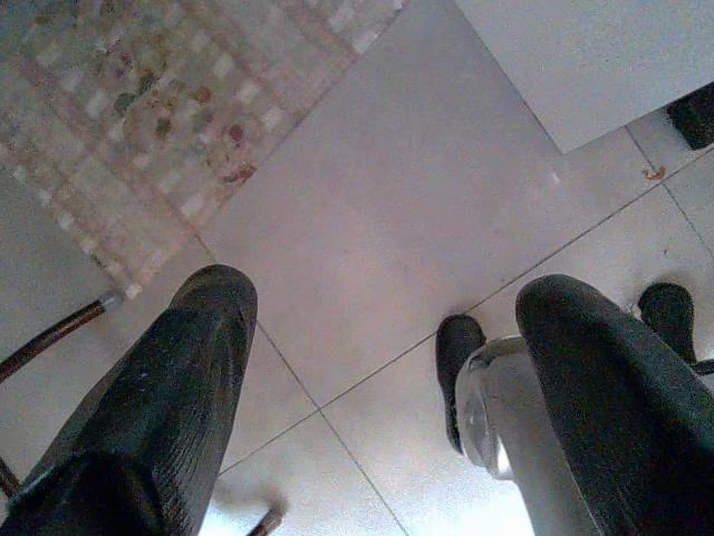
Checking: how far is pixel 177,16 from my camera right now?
about 63.6 cm
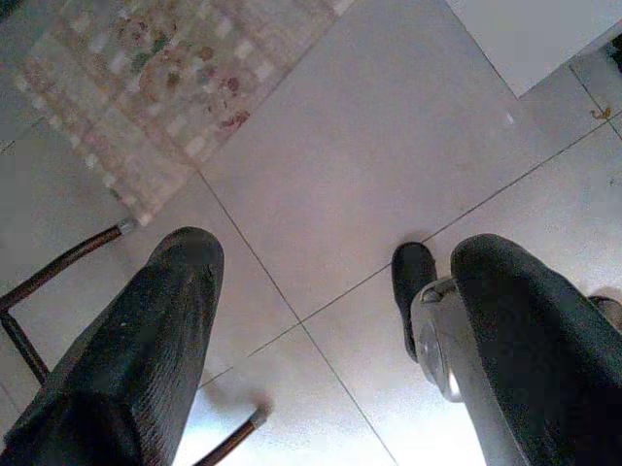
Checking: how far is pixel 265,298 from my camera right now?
about 67.5 cm
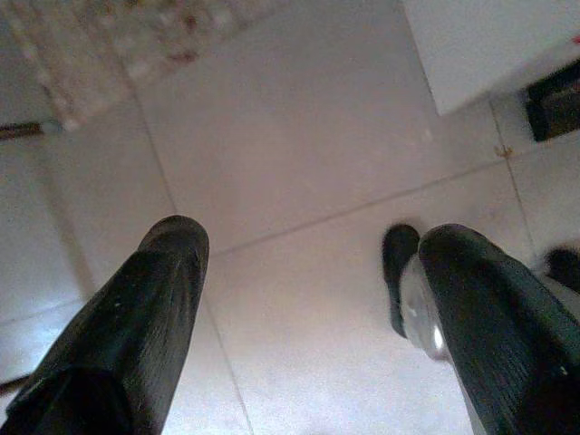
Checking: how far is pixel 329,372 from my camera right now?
about 65.5 cm
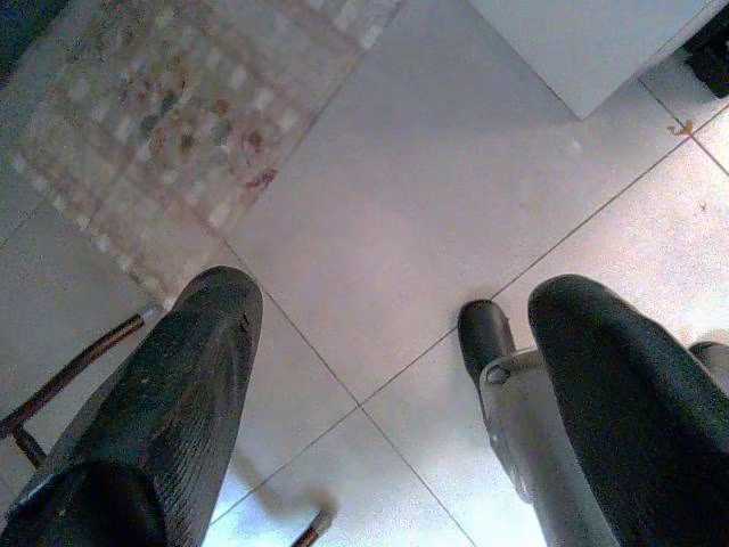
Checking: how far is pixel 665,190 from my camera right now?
about 58.4 cm
